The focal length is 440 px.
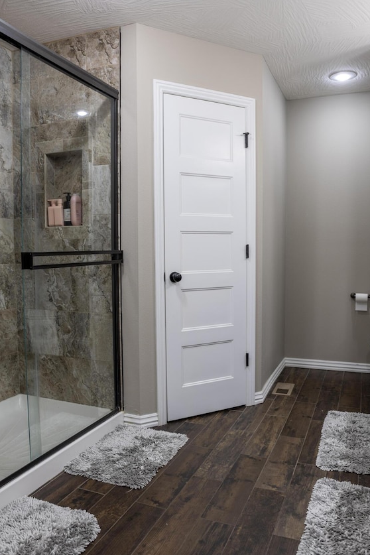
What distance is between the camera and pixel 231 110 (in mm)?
3015

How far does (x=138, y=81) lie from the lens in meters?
2.71

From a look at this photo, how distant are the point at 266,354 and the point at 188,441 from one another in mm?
1069

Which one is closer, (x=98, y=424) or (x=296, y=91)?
(x=98, y=424)

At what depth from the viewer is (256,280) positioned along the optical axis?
318 cm

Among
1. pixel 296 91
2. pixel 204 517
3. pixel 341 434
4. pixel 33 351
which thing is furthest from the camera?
pixel 296 91

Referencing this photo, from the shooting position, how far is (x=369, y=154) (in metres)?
3.87

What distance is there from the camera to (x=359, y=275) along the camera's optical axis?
3973 mm

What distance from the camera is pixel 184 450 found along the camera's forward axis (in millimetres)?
2496

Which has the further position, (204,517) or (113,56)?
(113,56)

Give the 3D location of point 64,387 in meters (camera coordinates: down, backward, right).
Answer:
(0.61, -2.47, -0.67)

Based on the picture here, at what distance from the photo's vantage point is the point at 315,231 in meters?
4.08

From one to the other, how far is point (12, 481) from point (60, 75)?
1.98 m

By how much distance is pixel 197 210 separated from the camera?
293cm

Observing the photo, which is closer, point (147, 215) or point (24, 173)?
point (24, 173)

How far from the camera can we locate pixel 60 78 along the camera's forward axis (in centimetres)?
232

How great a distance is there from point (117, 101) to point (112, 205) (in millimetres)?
645

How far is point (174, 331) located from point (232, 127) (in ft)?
4.69

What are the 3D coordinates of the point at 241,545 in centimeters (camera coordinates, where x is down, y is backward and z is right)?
(103, -171, 22)

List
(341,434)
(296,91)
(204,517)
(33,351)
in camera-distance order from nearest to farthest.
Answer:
1. (204,517)
2. (33,351)
3. (341,434)
4. (296,91)

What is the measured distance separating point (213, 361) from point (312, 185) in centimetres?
199

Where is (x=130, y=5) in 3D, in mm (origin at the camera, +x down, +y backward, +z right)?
(-1509, -2484, -303)

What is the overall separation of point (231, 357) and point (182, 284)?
66 centimetres
